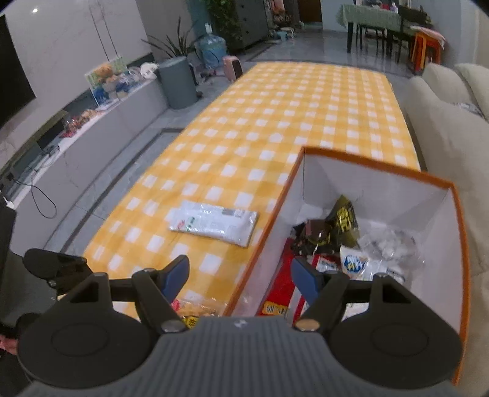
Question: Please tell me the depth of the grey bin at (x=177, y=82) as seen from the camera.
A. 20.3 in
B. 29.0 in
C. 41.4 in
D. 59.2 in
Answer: D

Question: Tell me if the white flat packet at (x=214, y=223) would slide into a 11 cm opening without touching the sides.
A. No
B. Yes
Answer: B

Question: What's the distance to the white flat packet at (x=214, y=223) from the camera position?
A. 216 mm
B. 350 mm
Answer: B

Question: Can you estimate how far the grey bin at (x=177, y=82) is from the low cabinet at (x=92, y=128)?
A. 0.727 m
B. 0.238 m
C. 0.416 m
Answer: A

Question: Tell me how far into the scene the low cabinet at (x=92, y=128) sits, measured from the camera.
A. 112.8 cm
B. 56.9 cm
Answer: A

